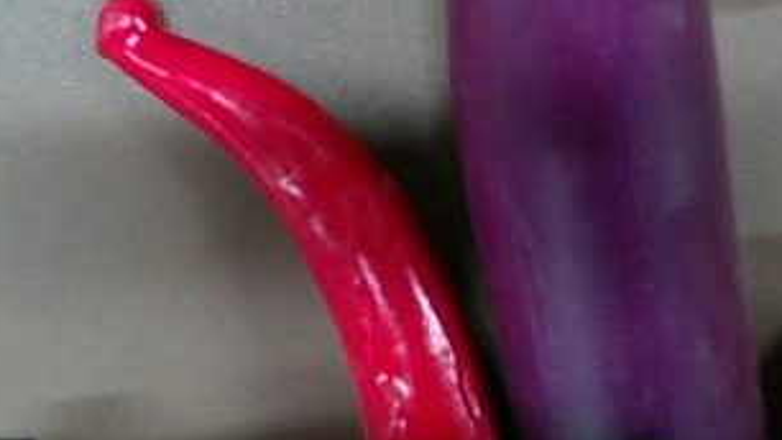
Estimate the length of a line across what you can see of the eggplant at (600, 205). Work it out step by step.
Physical span ≈ 3.9 cm
Endpoints: (473, 222), (729, 188)
Span in pixels = √((729 - 473)² + (222 - 188)²) = 258 px
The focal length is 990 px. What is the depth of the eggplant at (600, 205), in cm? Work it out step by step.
Depth = focal length × physical span / span in pixels = 990 × 3.9 / 258 = 15.0 cm
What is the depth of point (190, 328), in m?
0.173
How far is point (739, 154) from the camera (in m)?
0.183
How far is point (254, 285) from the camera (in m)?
0.174
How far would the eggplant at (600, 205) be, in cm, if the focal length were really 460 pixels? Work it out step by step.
Depth = focal length × physical span / span in pixels = 460 × 3.9 / 258 = 7.0 cm
